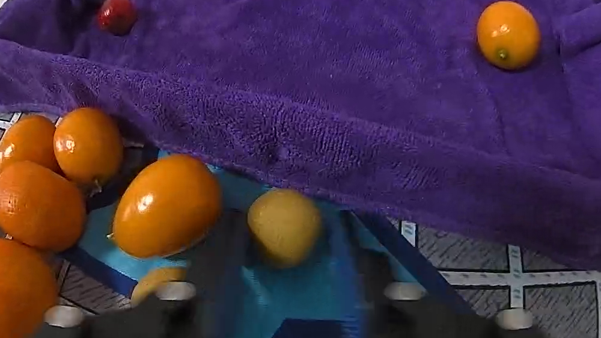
Question: Please work out how wide the small yellow fruit at <283, 218> is.
Answer: The small yellow fruit at <283, 218>: about 21 millimeters.

Question: What is the distance between the small yellow fruit at <283, 218> and the purple towel at <300, 44>, measured point to point?
Answer: Around 98 millimeters.

Question: How far away does the purple towel at <300, 44> sit from the point where this was shot?
Answer: Depth: 180 millimeters.

Question: If I'm looking through this camera, how far away is the small yellow fruit at <283, 218>?
Answer: Looks like 109 millimeters.

